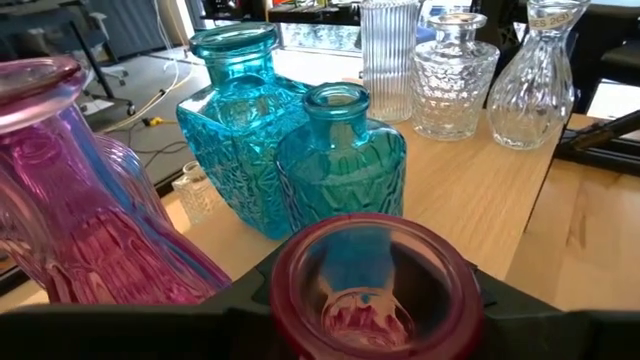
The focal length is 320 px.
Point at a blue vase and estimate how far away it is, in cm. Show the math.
Pixel: (341, 156)
Edge pixels: (276, 162), (404, 143)
Span in pixels = √((404 − 276)² + (162 − 143)²) = 129 px
True span ≈ 6.1 cm
Distance from the camera = focal length × true span ÷ span in pixels = 320 × 6.1 ÷ 129 = 15.1 cm
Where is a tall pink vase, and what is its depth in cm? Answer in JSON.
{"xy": [107, 255], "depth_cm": 13.0}
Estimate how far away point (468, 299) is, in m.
0.061
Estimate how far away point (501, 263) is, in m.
0.191
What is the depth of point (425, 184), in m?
0.255
